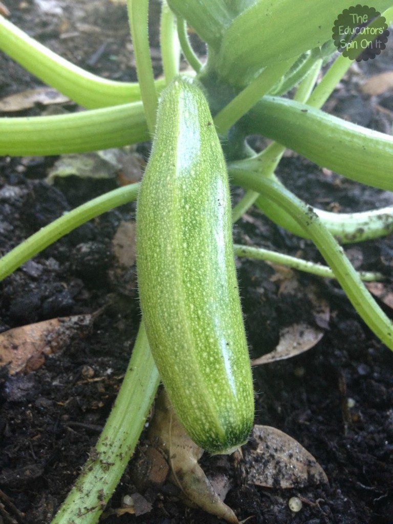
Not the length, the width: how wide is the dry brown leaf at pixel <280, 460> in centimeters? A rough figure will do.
3cm
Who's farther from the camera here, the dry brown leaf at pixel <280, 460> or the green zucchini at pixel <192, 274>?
The dry brown leaf
